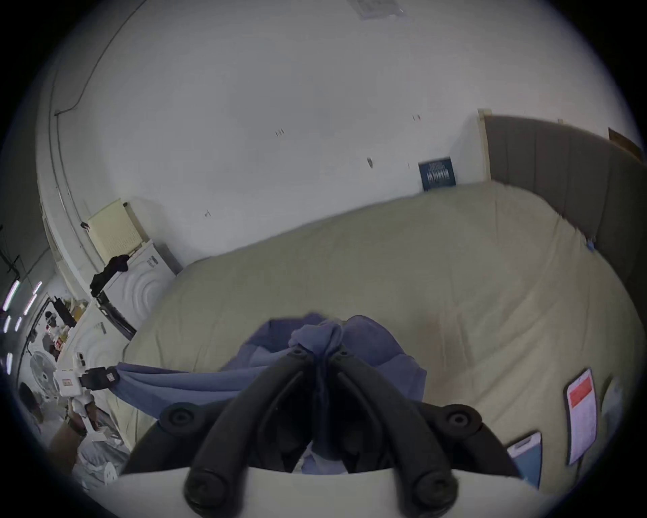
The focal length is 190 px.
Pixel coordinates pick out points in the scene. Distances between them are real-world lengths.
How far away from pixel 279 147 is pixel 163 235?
1.197 m

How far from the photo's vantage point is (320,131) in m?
0.724

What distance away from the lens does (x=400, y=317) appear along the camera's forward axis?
1.110 ft

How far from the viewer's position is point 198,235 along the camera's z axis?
1132 millimetres

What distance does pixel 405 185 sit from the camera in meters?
0.818

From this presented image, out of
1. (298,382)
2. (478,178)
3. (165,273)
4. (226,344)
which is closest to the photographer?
(298,382)

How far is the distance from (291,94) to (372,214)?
0.648 meters

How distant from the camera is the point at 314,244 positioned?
715 mm

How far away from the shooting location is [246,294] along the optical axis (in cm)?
60.2

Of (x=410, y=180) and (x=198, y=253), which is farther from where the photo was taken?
(x=198, y=253)

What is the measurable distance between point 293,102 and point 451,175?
2.667ft

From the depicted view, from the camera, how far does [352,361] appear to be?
82mm

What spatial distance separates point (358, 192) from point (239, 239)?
753mm

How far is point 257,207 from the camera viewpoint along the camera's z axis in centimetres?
97.3

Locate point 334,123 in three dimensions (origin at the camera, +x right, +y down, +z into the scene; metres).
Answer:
(0.046, -0.590, 0.700)

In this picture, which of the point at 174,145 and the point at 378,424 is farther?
the point at 174,145

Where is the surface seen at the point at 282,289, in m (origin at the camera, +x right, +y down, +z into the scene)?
(-0.122, 0.088, 0.553)

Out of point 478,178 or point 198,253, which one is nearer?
point 478,178

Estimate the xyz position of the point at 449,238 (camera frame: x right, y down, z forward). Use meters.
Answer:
(0.340, -0.056, 0.444)

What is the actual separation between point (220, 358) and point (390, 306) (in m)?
0.429

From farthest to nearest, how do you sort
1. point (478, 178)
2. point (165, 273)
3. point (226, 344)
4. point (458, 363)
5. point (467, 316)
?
1. point (165, 273)
2. point (478, 178)
3. point (226, 344)
4. point (467, 316)
5. point (458, 363)

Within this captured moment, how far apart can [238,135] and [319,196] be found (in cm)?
52.2

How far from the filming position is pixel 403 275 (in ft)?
1.377
